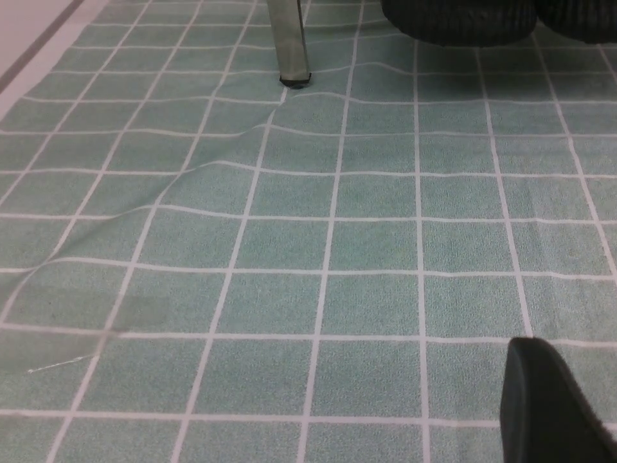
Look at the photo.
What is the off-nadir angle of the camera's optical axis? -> 49°
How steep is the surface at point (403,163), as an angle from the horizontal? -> 0°
